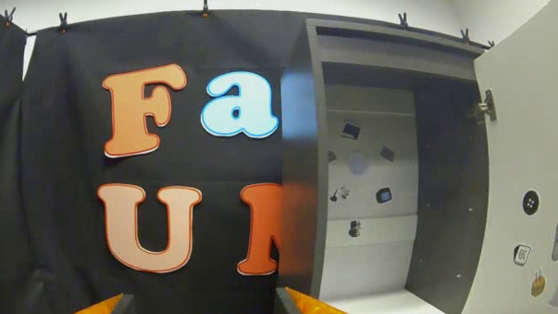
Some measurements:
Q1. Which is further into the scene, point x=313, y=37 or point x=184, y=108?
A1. Point x=184, y=108.

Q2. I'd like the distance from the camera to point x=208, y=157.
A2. 833 millimeters.

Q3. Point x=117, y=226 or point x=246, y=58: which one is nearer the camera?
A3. Point x=117, y=226.

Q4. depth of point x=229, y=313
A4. 785 millimeters.

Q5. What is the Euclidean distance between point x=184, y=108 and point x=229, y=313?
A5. 730 millimeters.

